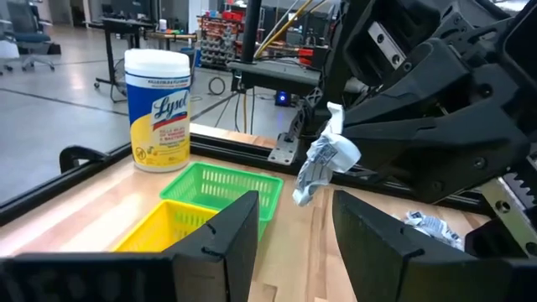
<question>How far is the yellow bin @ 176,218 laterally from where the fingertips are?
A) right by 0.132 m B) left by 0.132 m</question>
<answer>B</answer>
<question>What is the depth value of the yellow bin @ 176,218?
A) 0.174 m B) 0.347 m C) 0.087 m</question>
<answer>B</answer>
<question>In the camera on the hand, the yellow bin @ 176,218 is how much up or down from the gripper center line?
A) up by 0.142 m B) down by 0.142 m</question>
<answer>B</answer>
